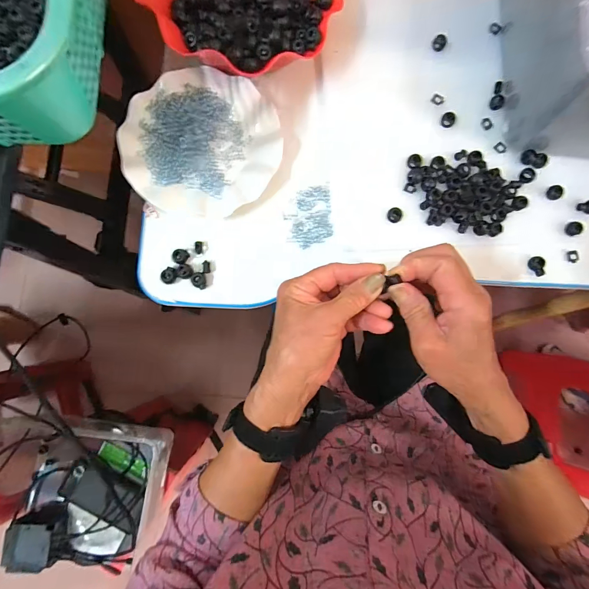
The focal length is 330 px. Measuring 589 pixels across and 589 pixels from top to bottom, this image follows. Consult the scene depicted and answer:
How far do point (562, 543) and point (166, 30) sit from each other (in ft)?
2.002

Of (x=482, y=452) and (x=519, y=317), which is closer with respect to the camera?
(x=482, y=452)

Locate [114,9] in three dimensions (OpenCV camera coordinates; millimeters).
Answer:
(-269, -426, 495)

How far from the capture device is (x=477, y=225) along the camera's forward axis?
1.273ft

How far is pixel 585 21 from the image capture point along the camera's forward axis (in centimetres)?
27.8

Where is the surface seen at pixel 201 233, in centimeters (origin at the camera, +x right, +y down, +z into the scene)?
(-10.8, -7.1, 38.3)

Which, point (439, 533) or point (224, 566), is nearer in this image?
point (224, 566)

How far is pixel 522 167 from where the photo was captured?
0.404 m

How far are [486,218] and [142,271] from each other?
0.404m

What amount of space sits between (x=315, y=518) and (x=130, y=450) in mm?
489

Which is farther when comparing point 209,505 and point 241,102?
point 241,102

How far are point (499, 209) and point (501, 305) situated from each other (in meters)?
0.558

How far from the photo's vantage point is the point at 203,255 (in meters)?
0.387

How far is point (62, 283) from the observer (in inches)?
47.48

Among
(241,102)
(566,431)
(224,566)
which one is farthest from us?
(566,431)

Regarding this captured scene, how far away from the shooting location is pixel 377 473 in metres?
0.333

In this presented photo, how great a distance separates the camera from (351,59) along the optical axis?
1.417 feet

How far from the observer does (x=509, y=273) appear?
0.413m

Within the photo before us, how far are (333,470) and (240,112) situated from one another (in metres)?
0.425

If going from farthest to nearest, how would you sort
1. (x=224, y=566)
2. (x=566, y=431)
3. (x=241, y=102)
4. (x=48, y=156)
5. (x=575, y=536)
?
(x=566, y=431), (x=48, y=156), (x=241, y=102), (x=575, y=536), (x=224, y=566)

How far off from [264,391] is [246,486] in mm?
92

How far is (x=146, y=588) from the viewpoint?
273 millimetres

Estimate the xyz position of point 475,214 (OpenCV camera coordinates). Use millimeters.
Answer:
(213, -94, 390)
